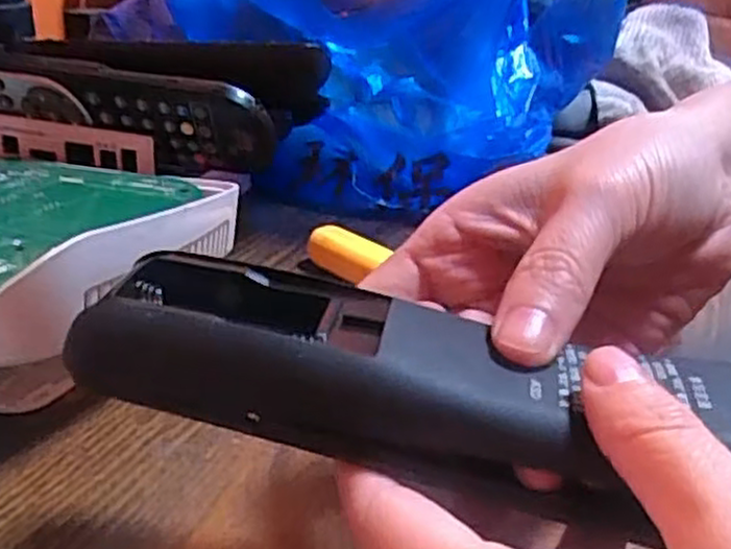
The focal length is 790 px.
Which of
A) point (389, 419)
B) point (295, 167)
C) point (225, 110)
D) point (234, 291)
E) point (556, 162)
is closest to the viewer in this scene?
point (389, 419)

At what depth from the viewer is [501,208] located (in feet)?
0.713

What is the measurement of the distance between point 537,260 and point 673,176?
1.90 inches

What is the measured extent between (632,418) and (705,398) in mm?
34

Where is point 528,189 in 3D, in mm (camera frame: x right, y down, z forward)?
(44, -23, 217)

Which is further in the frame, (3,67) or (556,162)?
(3,67)

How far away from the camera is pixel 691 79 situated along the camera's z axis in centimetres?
60.9

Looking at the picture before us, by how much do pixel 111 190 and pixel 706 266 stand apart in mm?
209

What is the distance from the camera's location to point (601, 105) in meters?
0.602

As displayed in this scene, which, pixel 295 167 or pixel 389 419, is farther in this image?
pixel 295 167

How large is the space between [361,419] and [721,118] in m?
0.143

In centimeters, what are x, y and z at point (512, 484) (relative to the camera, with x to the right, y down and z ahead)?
(3.0, 4.3, 16.5)

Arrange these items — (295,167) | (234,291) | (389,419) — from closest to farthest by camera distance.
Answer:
1. (389,419)
2. (234,291)
3. (295,167)

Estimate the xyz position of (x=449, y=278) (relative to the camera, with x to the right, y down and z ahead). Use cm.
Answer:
(2.3, 0.1, 21.9)

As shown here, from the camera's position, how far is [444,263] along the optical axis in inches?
8.63

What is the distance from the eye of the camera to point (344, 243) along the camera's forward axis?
1.217ft

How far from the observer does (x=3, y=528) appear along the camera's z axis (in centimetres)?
21.3

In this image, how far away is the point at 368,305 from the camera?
0.187 m

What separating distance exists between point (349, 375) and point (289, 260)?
0.738 feet

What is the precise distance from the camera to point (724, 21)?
1.341m

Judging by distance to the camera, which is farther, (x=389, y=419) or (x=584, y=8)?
(x=584, y=8)

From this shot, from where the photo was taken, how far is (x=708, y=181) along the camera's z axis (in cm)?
21.7

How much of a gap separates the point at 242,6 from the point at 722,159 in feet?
1.035
